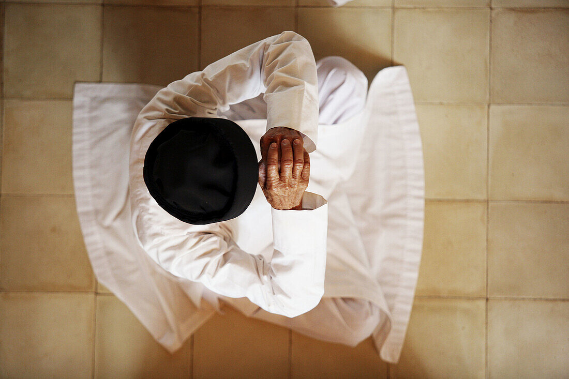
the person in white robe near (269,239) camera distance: 39.1 in
